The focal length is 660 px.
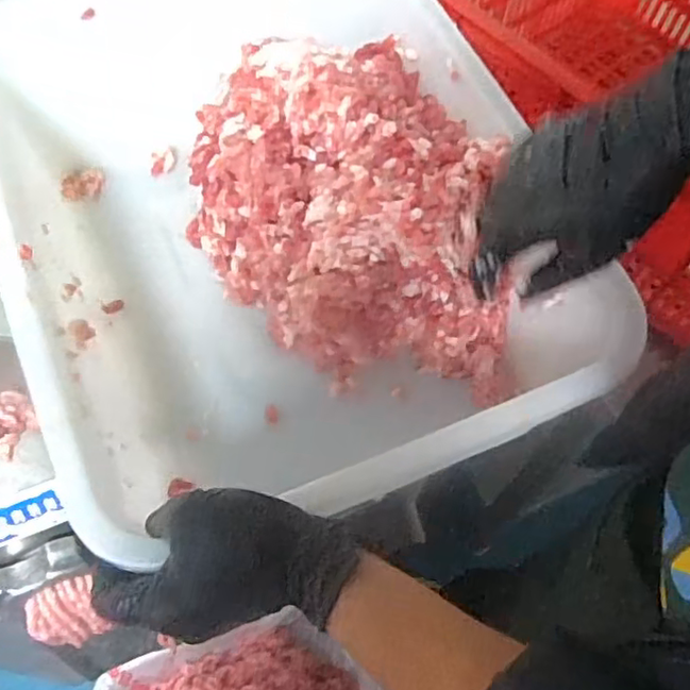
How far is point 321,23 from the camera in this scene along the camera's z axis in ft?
1.994

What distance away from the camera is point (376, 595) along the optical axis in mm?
286

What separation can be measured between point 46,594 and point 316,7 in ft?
1.770

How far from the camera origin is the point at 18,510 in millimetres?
483

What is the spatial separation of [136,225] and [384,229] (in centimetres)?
25.2

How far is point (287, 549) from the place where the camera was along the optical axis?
0.309 meters

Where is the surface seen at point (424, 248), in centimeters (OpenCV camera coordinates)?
(5.5, -6.5, 47.4)

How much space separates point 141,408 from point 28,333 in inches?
4.74

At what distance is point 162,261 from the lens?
0.586m

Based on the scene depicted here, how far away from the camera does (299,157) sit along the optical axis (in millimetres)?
525

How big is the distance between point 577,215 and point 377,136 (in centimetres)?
19.1

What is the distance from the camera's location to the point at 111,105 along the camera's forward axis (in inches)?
23.29

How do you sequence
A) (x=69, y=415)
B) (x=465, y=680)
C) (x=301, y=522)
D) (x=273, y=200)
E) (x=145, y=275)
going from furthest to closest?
1. (x=145, y=275)
2. (x=273, y=200)
3. (x=69, y=415)
4. (x=301, y=522)
5. (x=465, y=680)

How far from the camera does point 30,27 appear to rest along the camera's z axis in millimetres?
522

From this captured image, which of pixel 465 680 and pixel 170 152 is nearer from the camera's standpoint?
pixel 465 680

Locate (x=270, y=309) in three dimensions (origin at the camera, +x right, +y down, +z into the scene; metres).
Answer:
(-0.060, -0.026, 0.534)

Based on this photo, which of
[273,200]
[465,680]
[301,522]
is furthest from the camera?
[273,200]

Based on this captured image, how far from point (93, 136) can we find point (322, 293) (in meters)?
0.271

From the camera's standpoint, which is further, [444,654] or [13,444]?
[13,444]

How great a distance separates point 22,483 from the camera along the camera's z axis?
484 mm

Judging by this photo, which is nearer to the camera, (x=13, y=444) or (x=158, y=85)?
(x=13, y=444)

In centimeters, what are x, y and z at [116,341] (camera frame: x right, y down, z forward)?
(-18.2, -0.1, 52.4)

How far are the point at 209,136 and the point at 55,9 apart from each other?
0.141 metres
